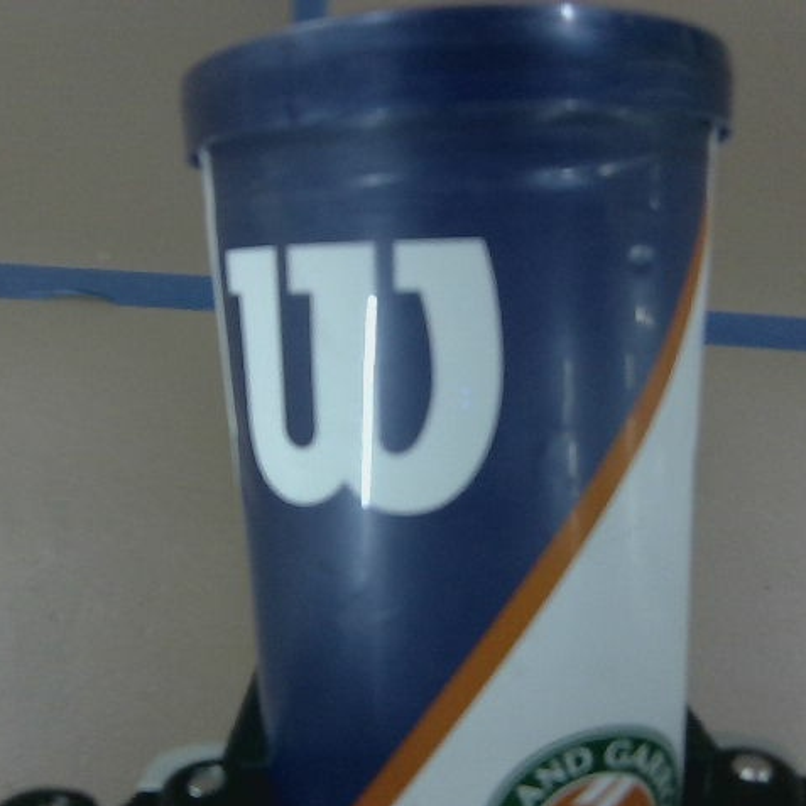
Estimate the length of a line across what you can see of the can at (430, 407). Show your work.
True size ≈ 6.1 cm
Edges: (230, 407), (697, 407)
Size in pixels = 697 - 230 = 467 px
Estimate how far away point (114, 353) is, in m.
0.22
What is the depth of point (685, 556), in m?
0.11
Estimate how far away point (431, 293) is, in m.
0.09
